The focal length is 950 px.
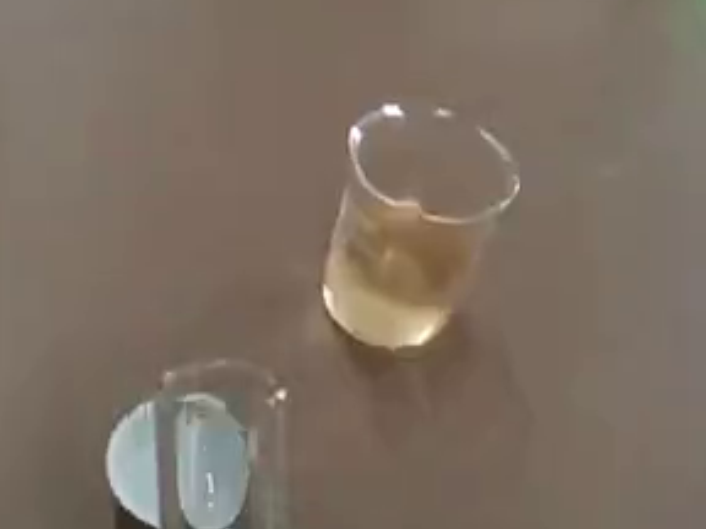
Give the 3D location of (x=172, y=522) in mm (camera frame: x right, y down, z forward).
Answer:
(-28, 40, 143)

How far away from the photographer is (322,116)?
58.9 cm

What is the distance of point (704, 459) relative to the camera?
472mm

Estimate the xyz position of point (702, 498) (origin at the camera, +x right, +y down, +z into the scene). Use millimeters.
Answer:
(164, 111, 456)

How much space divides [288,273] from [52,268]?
0.120 metres

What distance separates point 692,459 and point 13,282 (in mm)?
342

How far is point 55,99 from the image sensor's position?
1.806 feet

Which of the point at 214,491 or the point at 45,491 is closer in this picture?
the point at 214,491

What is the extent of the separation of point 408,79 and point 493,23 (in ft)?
0.348

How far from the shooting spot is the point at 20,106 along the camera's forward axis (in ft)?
1.777

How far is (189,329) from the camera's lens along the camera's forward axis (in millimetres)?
460

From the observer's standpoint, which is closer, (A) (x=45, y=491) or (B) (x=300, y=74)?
(A) (x=45, y=491)

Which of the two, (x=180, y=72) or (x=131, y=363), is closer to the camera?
(x=131, y=363)

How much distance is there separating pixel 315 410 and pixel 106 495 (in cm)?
10.4

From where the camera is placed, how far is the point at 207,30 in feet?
2.046

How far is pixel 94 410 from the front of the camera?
419 mm

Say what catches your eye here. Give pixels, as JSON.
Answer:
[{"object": "amber beaker", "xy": [420, 231]}, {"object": "glass tube", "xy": [214, 483]}]

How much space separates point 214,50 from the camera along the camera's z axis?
61.1cm
